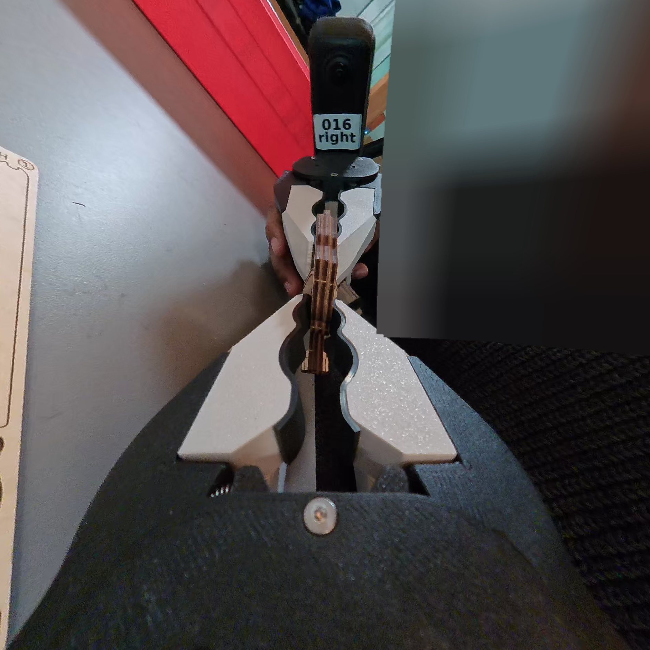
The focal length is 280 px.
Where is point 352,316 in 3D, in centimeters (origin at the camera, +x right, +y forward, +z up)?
(1.1, 11.6, 0.4)

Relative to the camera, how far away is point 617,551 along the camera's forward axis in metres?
0.135

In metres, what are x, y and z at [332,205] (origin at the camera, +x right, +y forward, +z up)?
(0.006, 0.236, 0.101)

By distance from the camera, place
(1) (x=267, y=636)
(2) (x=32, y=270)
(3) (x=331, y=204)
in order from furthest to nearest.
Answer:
(3) (x=331, y=204), (2) (x=32, y=270), (1) (x=267, y=636)

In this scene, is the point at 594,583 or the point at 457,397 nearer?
the point at 457,397

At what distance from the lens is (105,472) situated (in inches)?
3.67

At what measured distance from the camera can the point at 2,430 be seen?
77 mm

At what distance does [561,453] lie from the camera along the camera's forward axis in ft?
0.533

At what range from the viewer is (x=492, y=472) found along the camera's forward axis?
0.200 ft

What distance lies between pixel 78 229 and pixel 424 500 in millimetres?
167

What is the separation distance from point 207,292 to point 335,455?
14.4 centimetres

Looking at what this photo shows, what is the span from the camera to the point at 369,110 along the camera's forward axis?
237.9cm

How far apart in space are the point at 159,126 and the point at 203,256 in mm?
120

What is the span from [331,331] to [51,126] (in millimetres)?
172

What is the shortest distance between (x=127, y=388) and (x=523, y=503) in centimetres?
13.1

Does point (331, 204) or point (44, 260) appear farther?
point (331, 204)

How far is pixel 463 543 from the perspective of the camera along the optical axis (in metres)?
0.047

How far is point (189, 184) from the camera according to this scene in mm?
212

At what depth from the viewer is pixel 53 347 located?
3.84 inches

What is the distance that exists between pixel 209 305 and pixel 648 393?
24.8 centimetres

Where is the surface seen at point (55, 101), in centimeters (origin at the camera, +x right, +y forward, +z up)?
(-14.2, 14.7, 11.8)

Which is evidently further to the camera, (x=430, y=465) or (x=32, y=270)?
(x=32, y=270)

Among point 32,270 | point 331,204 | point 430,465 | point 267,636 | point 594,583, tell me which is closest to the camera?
point 267,636
